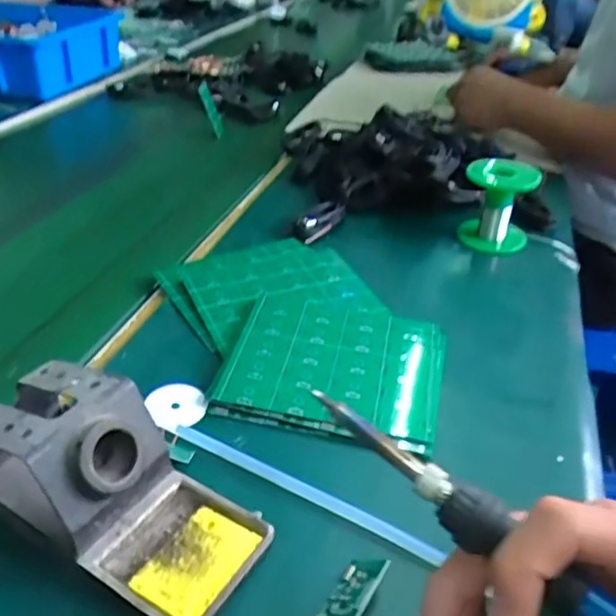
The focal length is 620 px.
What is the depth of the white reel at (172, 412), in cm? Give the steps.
Edge pixels: (152, 419), (202, 392)
True size ≈ 3.8 cm
Size in the image = √((202 − 152)² + (419 − 392)²) = 57 px
Distance = focal length × true size ÷ size in the image = 620 × 3.8 ÷ 57 = 41.3 cm
